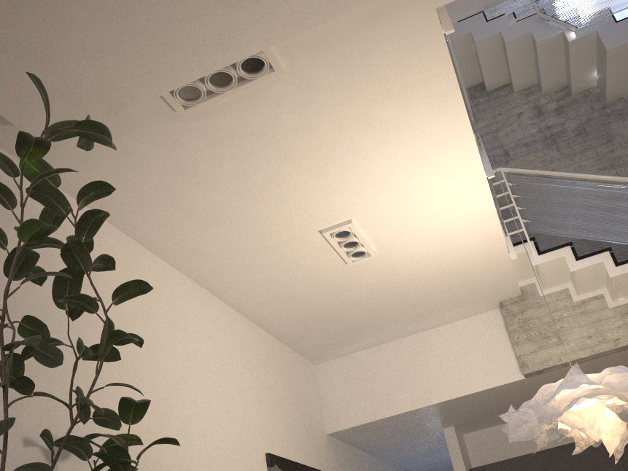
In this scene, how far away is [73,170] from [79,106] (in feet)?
3.36

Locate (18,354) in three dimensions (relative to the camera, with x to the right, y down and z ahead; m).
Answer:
(-1.17, 0.47, 2.58)

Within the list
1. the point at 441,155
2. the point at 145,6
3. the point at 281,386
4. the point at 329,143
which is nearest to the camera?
the point at 145,6

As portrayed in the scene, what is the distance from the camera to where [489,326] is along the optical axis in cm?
696

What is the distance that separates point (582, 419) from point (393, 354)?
3592 mm

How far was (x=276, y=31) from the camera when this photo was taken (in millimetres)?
3167

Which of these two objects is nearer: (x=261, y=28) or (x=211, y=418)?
(x=261, y=28)

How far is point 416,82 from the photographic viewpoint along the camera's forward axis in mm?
3800

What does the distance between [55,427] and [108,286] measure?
3.61 feet

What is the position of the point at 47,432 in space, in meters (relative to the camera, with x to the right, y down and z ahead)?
(-1.03, 0.76, 2.49)

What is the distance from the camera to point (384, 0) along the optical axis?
129 inches

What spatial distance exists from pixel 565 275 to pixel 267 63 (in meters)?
4.29

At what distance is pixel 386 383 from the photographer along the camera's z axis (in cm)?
713

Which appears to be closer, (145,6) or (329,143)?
(145,6)

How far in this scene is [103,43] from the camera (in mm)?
3066

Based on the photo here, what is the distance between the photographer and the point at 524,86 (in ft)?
25.8

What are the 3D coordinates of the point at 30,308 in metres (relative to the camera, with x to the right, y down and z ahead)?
(-1.51, 0.39, 3.47)

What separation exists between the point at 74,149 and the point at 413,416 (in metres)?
4.87

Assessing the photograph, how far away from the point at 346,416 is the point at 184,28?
5.14m

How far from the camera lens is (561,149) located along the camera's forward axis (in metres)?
7.36

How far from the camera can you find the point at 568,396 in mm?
3760

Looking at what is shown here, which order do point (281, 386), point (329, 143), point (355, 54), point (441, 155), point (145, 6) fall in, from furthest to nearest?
point (281, 386)
point (441, 155)
point (329, 143)
point (355, 54)
point (145, 6)

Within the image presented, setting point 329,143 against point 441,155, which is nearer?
point 329,143
